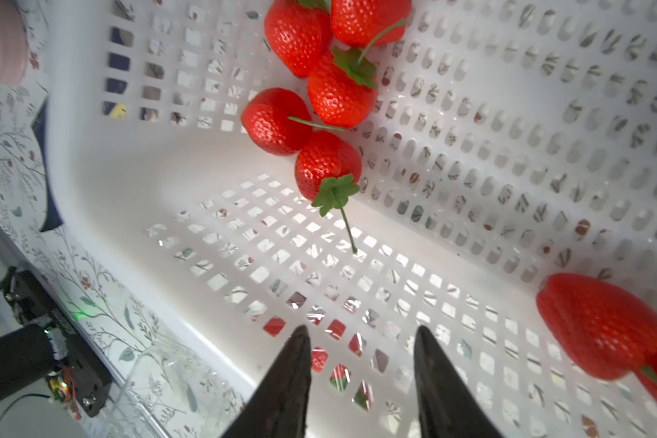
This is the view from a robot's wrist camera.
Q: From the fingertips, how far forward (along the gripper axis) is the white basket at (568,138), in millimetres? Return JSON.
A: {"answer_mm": 74}
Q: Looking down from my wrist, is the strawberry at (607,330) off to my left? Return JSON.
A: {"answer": false}
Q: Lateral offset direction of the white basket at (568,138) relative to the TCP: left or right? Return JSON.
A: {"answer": "right"}
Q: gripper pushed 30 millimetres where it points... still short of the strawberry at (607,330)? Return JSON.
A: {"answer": false}
